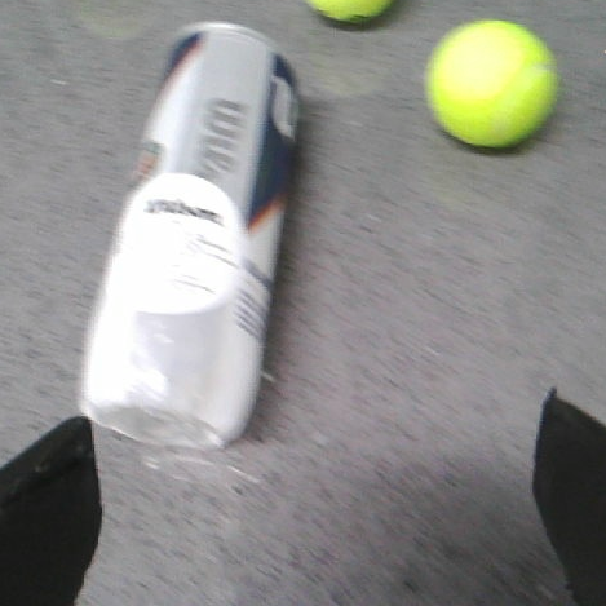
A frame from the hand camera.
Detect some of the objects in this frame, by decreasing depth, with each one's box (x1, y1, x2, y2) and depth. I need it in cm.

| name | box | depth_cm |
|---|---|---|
| yellow tennis ball | [426, 21, 558, 147] | 33.5 |
| silver cylindrical can | [80, 23, 298, 447] | 25.5 |

